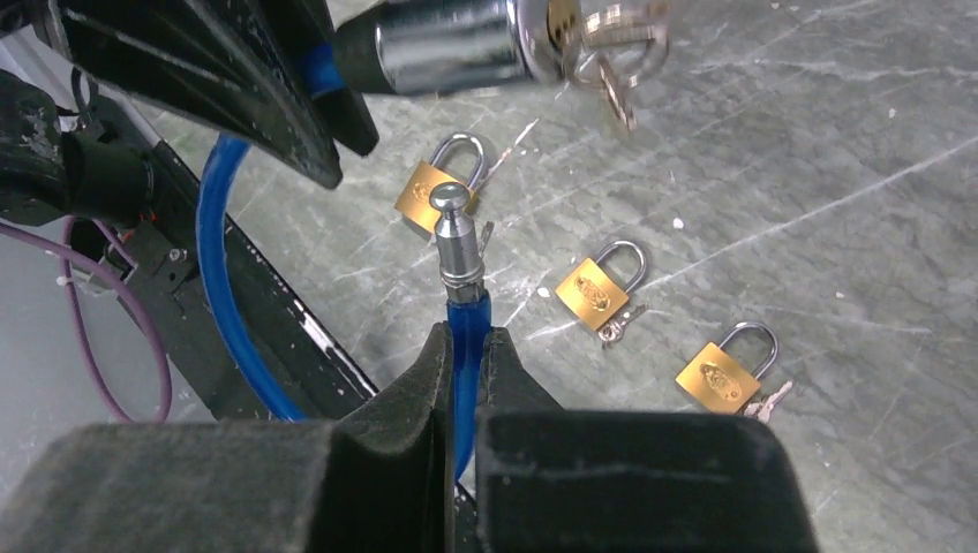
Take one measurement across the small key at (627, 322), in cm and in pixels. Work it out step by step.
Actual span ≈ 3.5 cm
Edge pixels: (602, 339), (649, 308)
Span in the image = √((649 - 602)² + (339 - 308)²) = 56 px
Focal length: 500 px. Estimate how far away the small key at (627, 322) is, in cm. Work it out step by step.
Distance from the camera = focal length × actual span / span in the image = 500 × 3.5 / 56 = 31.2 cm
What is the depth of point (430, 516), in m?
0.06
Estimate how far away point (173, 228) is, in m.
0.41
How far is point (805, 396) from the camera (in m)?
0.28
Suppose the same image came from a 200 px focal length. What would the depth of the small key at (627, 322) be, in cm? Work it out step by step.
Distance from the camera = focal length × actual span / span in the image = 200 × 3.5 / 56 = 12.5 cm
